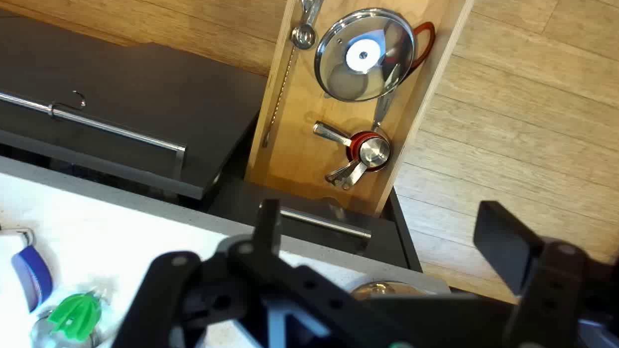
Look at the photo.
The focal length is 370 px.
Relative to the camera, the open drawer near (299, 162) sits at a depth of 0.75 m.
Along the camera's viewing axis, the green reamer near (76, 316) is 0.49 m out.
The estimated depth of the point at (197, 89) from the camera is 0.80 m.
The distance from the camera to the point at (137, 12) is 1.16 m.
